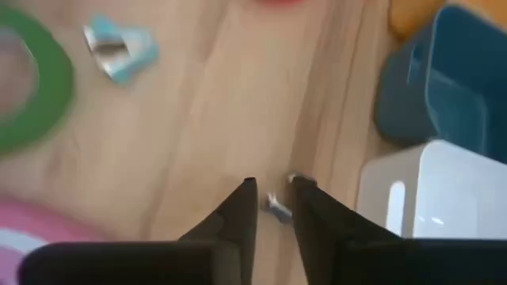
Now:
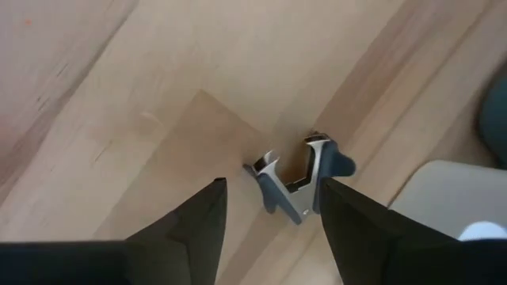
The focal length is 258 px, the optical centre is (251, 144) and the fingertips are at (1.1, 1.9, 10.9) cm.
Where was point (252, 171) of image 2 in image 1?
[265, 208]
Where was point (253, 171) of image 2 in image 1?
[266, 208]
